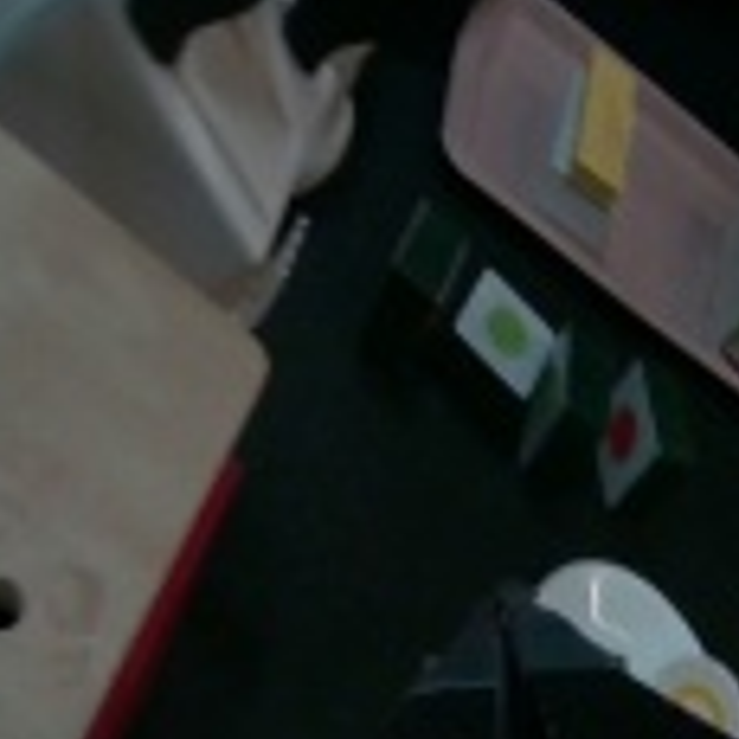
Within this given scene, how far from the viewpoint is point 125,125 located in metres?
0.225

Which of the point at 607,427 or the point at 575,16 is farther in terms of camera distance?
the point at 575,16

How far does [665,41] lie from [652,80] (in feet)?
0.110

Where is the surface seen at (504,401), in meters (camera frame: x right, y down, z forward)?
(0.052, 0.009, 0.386)

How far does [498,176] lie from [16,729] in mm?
321

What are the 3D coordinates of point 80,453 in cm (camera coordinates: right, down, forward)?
(-5.2, 1.2, 18.9)

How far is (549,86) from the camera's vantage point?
1.595 feet

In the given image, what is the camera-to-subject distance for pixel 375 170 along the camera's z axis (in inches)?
16.56

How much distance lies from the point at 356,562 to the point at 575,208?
0.605 ft

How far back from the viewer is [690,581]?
38.4 cm

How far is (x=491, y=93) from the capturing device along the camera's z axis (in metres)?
0.467

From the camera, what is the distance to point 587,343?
1.268ft

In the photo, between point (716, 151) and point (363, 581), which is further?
point (716, 151)

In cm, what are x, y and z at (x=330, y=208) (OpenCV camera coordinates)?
(-1.4, -4.6, 40.2)

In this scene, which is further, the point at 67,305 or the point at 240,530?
the point at 240,530

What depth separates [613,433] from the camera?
0.393 m

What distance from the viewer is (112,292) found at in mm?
209

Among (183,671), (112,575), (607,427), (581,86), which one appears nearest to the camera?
(112,575)

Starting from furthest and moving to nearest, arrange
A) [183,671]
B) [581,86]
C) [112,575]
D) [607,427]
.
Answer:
[581,86], [607,427], [183,671], [112,575]

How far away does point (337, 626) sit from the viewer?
32.1 centimetres

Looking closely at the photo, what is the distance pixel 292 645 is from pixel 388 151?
0.586ft

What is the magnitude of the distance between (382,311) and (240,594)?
103 millimetres

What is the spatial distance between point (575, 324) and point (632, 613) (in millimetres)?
87
